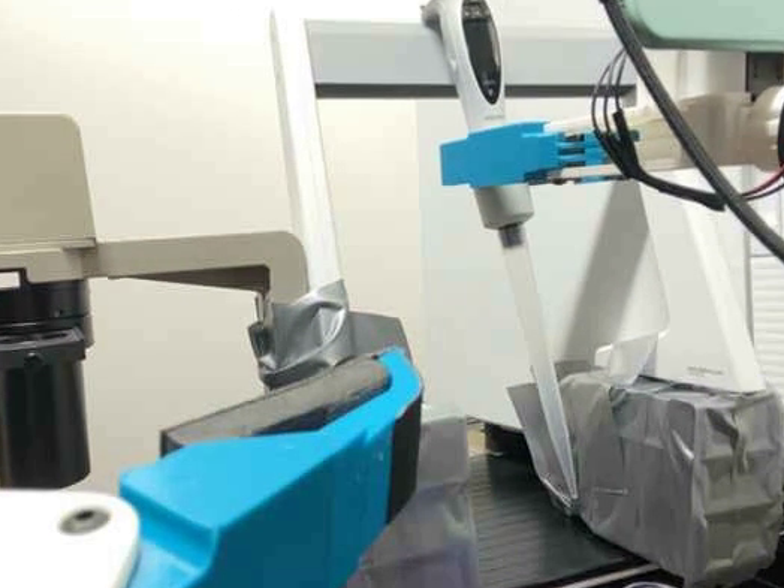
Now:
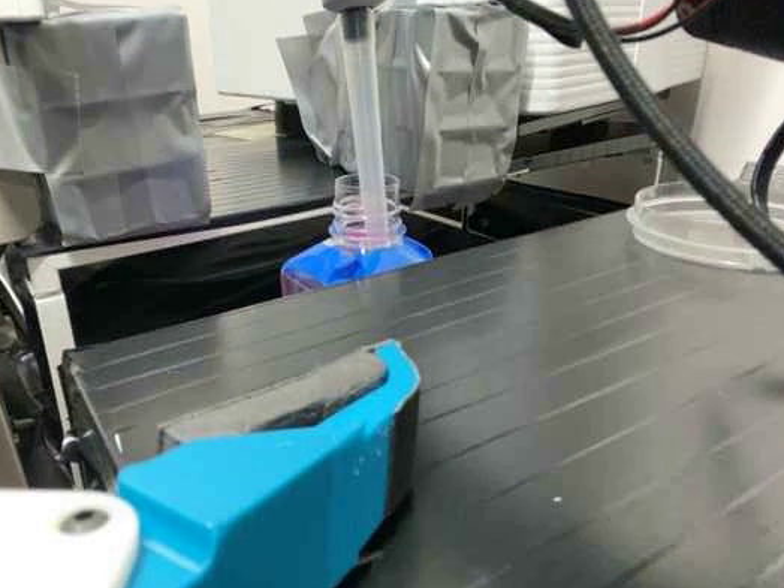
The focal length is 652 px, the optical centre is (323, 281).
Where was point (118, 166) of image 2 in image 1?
[402, 554]
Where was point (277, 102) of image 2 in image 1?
[488, 424]
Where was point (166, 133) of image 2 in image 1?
[443, 521]
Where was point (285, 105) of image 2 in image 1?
[498, 425]
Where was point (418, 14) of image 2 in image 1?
[673, 405]
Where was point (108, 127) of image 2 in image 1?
[397, 519]
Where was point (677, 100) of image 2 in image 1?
out of view
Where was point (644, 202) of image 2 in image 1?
out of view
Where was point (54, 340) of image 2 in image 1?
out of view
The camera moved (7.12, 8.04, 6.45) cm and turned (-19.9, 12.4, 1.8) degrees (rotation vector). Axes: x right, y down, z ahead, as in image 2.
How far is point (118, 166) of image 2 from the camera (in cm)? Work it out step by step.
Same point in image 1: (402, 554)
Lens distortion: small
Corrected for the turn = (402, 554) rotated by (19.9, -12.4, -1.8) degrees = (263, 312)
Shift in y = 312 - 166 = 146 px
Pixels from centre = 312 - 281 = 31 px
Depth = (focal length * move down - pixels from centre * move ahead) / shift = (652 * 8.04 - 31 * 6.45) / 146 = (5242.08 - 199.95) / 146 = 5042.13 / 146 = 34.5 cm
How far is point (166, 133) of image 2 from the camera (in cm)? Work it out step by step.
Same point in image 1: (443, 521)
Lens distortion: small
Corrected for the turn = (443, 521) rotated by (19.9, -12.4, -1.8) degrees = (300, 281)
Shift in y = 281 - 133 = 148 px
Pixels from centre = 281 - 281 = 0 px
Depth = (focal length * move down - pixels from centre * move ahead) / shift = (652 * 8.04 - 0 * 6.45) / 148 = (5242.08 - 0) / 148 = 5242.08 / 148 = 35.4 cm
